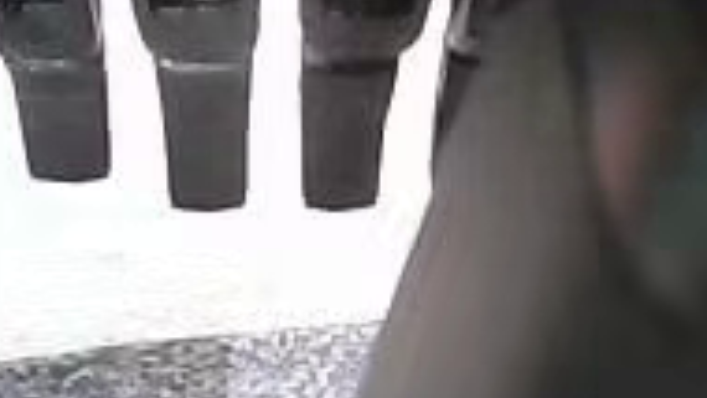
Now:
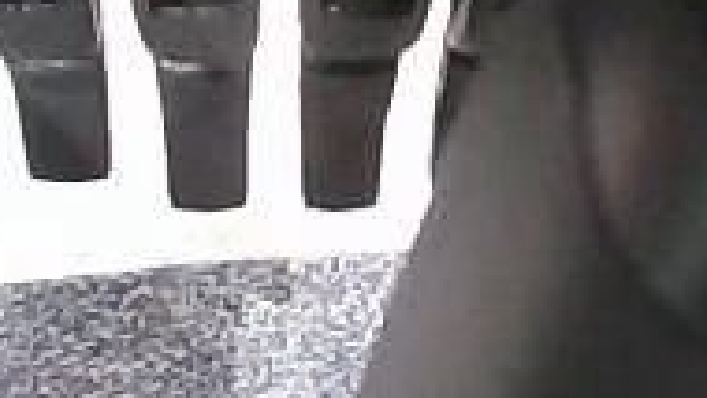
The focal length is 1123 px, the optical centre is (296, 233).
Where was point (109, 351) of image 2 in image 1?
out of view
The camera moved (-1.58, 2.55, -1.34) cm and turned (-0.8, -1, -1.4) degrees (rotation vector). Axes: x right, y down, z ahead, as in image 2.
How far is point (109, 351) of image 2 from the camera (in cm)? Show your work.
In image 1: out of view, so can't triangulate
Depth ~ 49.1 cm
